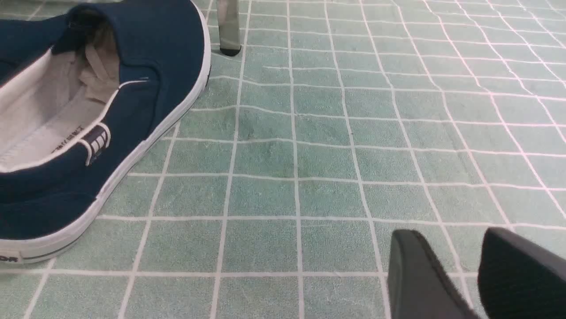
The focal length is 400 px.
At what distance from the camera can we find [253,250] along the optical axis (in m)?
0.272

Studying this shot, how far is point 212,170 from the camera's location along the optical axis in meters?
0.325

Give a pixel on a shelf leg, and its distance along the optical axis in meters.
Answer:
(228, 27), 0.430 meters

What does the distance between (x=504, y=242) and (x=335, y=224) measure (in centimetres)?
19.7

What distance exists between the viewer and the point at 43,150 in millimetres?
289

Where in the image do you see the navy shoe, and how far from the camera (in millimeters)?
(88, 110), 329 millimeters

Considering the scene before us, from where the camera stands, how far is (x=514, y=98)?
0.431 metres

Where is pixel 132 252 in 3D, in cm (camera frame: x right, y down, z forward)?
(-10.5, 5.7, 26.7)

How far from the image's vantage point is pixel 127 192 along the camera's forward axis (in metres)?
0.302

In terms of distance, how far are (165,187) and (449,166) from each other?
236mm

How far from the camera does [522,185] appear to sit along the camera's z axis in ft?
1.094

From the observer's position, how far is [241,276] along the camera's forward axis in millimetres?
258

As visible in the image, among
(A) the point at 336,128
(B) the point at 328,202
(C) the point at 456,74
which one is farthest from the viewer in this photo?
(C) the point at 456,74

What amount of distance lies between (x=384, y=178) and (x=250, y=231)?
121 mm

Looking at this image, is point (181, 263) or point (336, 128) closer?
point (181, 263)

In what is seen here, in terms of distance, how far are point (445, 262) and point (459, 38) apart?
36.2cm

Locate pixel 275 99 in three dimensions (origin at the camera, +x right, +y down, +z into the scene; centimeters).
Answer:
(-1.6, -6.8, 40.4)

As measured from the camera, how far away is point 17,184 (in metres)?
0.207

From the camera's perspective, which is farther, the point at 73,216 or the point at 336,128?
the point at 336,128
